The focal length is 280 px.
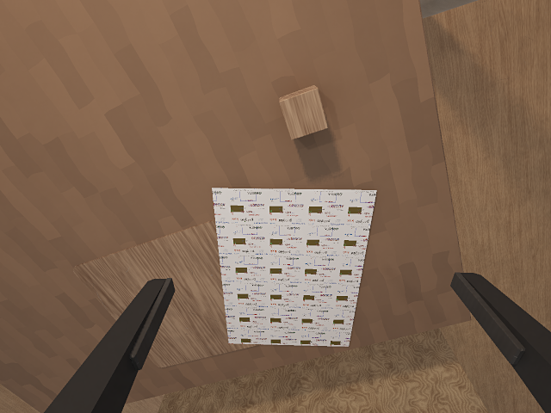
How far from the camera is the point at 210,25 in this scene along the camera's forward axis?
11.17 inches

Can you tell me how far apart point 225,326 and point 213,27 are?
1.410 feet

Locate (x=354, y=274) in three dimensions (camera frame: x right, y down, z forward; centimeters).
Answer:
(11.7, 10.2, 41.8)

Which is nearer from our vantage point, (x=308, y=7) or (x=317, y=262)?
(x=308, y=7)

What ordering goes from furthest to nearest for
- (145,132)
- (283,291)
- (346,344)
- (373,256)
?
(346,344) > (283,291) > (373,256) > (145,132)

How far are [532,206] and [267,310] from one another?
3.732ft

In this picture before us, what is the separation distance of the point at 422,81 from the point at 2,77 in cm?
46.0

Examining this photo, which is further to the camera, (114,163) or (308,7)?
(114,163)

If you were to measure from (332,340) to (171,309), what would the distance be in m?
0.277

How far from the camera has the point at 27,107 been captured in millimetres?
325

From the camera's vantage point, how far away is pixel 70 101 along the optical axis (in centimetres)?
32.0

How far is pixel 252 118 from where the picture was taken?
1.061 ft

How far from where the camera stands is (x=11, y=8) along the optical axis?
0.924ft

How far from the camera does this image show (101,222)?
39.3 centimetres

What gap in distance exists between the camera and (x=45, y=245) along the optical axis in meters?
0.414

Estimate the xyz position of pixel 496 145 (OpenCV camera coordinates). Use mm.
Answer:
(740, -203, 942)

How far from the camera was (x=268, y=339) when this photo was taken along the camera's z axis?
19.18 inches
